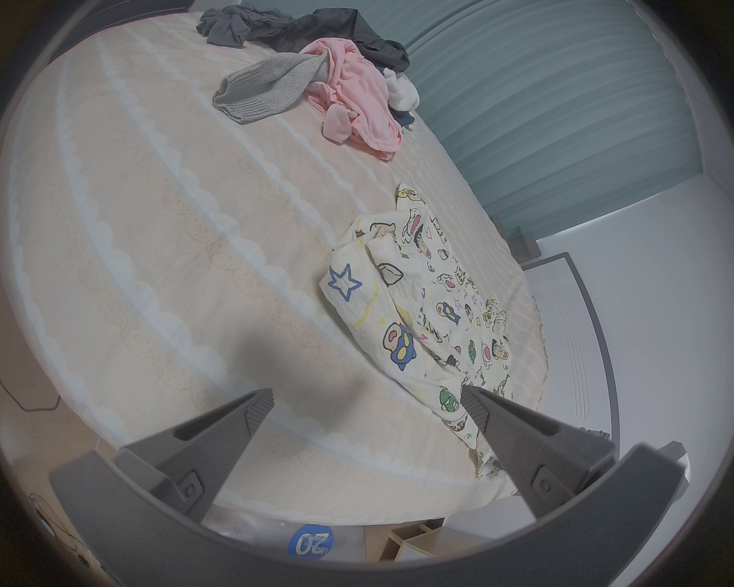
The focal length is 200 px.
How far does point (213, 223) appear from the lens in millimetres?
120

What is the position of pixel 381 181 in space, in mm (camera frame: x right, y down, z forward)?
(24, -181, 294)

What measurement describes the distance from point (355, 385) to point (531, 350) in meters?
0.782

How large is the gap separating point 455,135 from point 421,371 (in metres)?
1.533

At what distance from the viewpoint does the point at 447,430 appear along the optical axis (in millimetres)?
239

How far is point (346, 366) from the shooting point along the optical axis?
164mm

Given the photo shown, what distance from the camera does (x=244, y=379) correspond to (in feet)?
0.359

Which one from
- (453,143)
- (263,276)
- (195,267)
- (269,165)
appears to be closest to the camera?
(195,267)

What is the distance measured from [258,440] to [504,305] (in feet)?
2.587

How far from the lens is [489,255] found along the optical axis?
0.745m

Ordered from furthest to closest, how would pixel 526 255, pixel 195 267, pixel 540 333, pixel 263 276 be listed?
1. pixel 526 255
2. pixel 540 333
3. pixel 263 276
4. pixel 195 267

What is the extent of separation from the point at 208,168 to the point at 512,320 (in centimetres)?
88.8

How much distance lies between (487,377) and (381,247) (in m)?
0.399

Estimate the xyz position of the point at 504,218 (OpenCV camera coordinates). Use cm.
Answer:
(116.6, -64.0, 141.0)

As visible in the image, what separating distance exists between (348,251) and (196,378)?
0.127m

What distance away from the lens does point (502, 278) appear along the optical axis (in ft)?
2.440

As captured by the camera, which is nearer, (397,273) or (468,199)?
(397,273)

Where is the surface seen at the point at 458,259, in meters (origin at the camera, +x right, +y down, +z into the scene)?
(0.202, -0.075, 0.409)

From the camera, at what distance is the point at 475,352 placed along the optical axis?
14.57 inches

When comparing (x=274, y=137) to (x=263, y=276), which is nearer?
(x=263, y=276)

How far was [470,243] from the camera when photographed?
1.848 ft

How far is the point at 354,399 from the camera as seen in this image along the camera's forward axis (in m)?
0.160

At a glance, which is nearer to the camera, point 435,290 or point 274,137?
point 274,137
